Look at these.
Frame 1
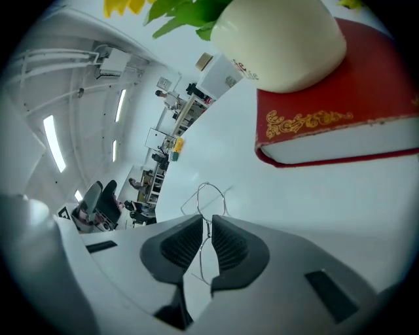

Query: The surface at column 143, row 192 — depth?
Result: 3717 millimeters.
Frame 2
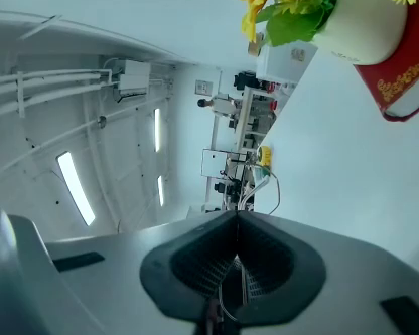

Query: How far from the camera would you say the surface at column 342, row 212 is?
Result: Estimated at 197 millimeters.
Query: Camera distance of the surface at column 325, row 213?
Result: The depth is 245 millimeters.
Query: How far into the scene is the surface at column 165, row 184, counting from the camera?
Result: Close to 6803 millimeters.
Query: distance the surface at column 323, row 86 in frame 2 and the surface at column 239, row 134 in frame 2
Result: About 2317 millimeters, straight-line.
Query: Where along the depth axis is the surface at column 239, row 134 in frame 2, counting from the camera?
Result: Depth: 2517 millimeters.
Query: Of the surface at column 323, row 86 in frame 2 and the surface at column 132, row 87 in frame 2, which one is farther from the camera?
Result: The surface at column 132, row 87 in frame 2.
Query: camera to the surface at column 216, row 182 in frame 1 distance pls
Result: Somewhere near 193 millimeters.
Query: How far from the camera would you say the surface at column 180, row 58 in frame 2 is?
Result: Somewhere near 3045 millimeters.
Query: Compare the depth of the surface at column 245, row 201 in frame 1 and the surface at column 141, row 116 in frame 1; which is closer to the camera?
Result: Looks like the surface at column 245, row 201 in frame 1.
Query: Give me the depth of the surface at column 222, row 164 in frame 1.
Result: Looks like 196 millimeters.
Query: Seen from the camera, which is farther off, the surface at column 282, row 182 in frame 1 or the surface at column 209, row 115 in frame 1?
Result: The surface at column 209, row 115 in frame 1 is the more distant one.
